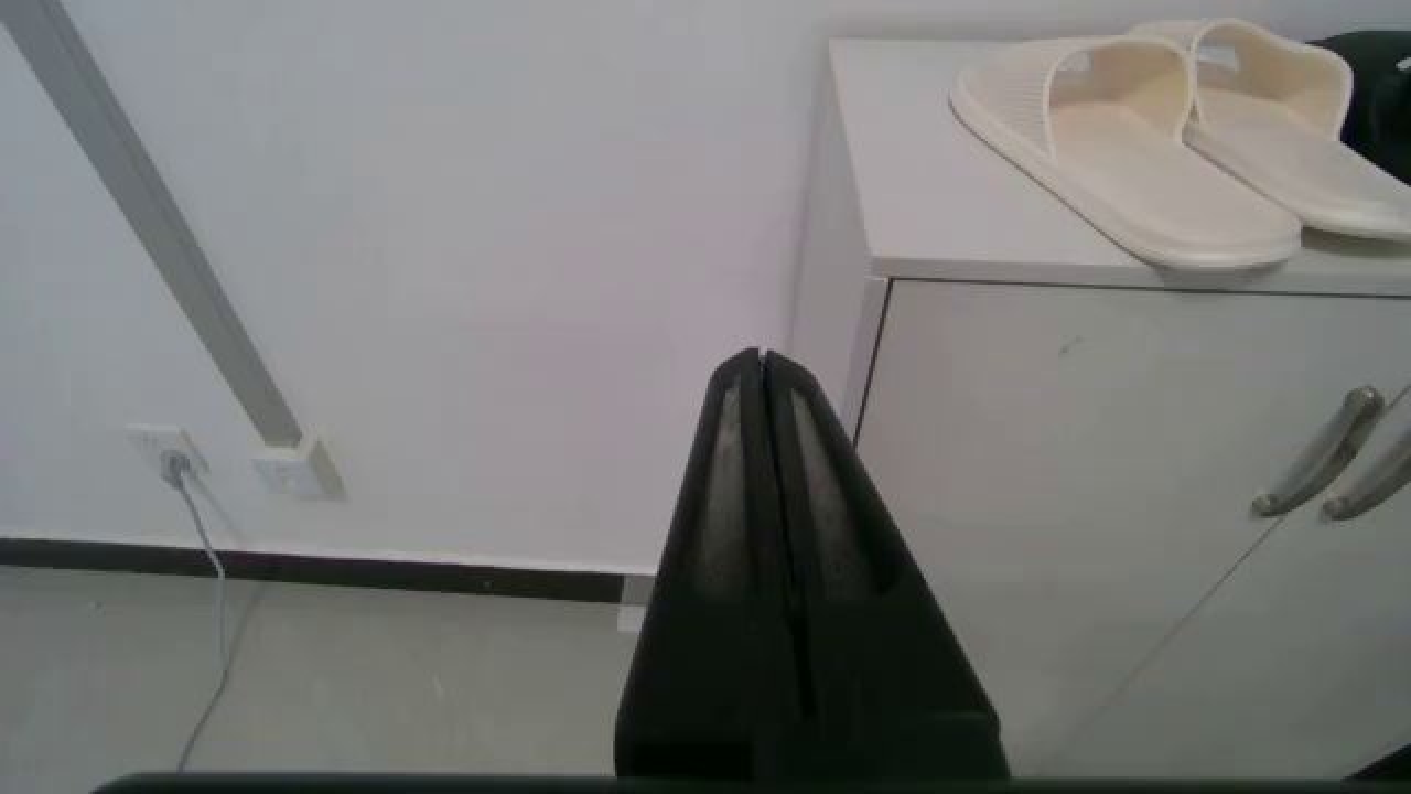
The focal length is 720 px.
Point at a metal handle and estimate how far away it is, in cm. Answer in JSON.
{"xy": [1345, 437], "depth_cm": 28.1}
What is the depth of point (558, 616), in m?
0.799
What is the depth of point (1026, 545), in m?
0.343
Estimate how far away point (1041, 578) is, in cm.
36.5
